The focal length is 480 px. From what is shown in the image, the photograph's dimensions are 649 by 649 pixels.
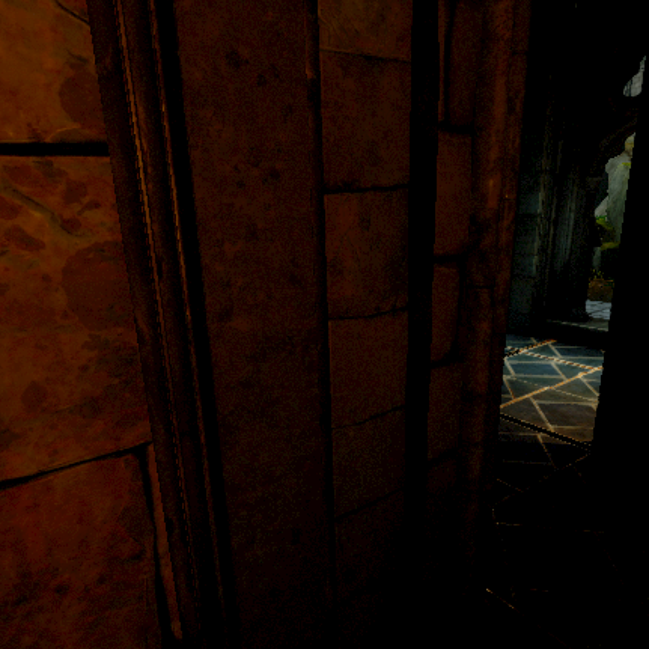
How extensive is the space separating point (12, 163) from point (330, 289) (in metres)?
0.85

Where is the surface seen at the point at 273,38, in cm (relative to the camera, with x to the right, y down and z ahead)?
(-12, -63, 109)

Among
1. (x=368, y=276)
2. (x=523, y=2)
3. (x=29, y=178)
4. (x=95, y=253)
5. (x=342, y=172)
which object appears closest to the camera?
(x=29, y=178)

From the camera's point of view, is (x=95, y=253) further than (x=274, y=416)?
No

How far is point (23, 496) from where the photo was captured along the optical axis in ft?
3.41

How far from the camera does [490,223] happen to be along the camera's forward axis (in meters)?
1.61

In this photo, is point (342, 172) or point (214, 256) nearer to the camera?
point (214, 256)

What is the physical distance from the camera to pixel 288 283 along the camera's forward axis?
4.01ft

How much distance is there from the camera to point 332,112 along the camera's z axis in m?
1.35

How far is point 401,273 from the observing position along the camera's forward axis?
63.3 inches

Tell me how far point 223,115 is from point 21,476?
93cm

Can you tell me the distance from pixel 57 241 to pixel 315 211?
65 cm

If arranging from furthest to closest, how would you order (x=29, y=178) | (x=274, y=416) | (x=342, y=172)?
(x=342, y=172)
(x=274, y=416)
(x=29, y=178)

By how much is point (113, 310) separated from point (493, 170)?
1201 millimetres

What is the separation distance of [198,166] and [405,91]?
0.76m

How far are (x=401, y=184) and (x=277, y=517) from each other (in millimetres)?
1064

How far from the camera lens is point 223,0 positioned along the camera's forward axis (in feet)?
3.33

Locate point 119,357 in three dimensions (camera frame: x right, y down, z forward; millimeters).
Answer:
(-498, 81, 1124)

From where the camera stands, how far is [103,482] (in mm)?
1146

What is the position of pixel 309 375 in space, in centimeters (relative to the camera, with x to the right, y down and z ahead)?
(-5, 14, 131)

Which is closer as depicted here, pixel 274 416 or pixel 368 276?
pixel 274 416

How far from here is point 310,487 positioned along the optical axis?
138 centimetres

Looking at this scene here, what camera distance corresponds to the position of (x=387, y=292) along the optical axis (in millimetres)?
1589
